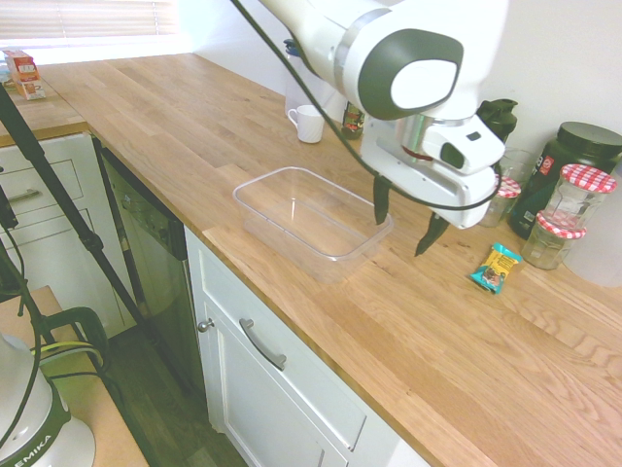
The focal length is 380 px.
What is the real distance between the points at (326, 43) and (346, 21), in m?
0.029
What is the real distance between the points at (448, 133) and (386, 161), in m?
0.122
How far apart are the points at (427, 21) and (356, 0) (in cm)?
8.7
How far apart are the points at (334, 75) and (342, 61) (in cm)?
2.4
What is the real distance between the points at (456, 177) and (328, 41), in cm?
20.7
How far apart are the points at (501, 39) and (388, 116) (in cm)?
13.7
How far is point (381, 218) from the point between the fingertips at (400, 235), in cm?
4.1
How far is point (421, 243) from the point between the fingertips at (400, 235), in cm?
5.1
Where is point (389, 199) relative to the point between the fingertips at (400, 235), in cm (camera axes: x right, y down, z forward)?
-2.0, -5.6, -0.6
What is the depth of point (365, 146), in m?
0.555
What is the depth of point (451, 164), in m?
0.428
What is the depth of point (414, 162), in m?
0.494
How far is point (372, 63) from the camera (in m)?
0.333
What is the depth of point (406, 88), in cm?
34.5
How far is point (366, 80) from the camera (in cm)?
34.2
